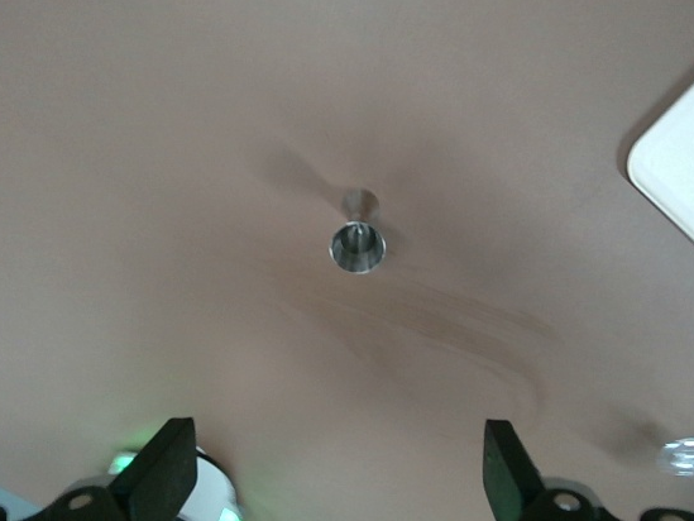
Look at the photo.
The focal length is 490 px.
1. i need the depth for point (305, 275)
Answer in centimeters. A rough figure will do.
Point (305, 275) sits about 56 centimeters away.
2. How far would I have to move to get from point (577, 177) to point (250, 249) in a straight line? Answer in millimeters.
359 millimeters or so.
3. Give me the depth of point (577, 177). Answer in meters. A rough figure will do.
The depth is 0.50 meters.
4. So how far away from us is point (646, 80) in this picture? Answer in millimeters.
458 millimeters or so.
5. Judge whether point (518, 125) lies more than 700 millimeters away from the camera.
no
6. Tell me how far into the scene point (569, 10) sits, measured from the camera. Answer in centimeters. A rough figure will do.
Maybe 44 centimeters.
